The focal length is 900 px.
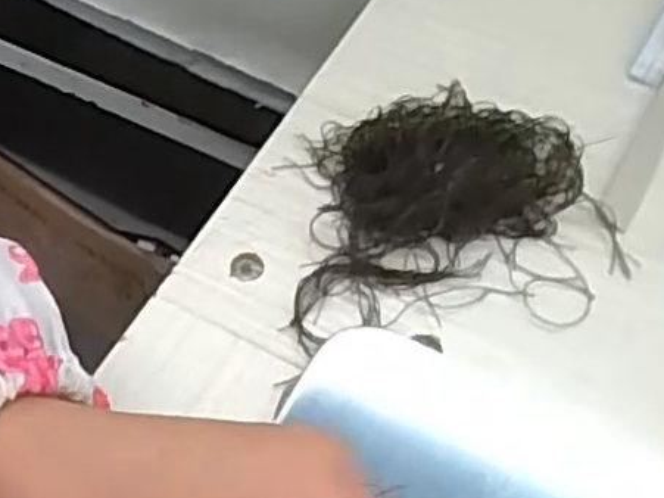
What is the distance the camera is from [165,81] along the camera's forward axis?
2.316 ft

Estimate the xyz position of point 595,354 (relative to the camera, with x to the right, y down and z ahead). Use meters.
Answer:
(0.086, 0.035, 0.322)

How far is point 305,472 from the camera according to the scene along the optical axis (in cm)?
18.9

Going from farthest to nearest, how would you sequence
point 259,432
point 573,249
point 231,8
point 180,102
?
1. point 180,102
2. point 231,8
3. point 573,249
4. point 259,432

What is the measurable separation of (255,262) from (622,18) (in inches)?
8.21

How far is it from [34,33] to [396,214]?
0.511m

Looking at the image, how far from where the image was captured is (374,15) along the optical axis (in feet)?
1.370

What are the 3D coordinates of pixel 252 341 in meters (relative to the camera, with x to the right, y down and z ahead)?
(-0.028, 0.032, 0.311)

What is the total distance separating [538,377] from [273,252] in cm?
9.9

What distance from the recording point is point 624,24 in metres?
0.423

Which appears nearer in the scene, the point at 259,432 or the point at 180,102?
the point at 259,432

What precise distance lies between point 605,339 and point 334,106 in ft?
0.444

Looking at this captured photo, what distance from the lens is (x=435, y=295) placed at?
1.068ft

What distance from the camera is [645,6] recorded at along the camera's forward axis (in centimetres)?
42.9

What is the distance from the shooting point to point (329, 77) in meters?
0.390

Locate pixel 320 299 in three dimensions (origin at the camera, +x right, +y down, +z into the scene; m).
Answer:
(-0.005, 0.018, 0.318)

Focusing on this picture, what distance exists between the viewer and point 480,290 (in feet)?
1.083

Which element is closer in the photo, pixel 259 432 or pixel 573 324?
pixel 259 432

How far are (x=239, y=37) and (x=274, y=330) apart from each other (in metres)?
0.306

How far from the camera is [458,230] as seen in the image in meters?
0.336

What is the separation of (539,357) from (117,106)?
1.725 feet

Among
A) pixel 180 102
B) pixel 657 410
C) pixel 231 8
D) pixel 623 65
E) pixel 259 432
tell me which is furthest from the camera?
pixel 180 102

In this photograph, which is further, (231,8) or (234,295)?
(231,8)
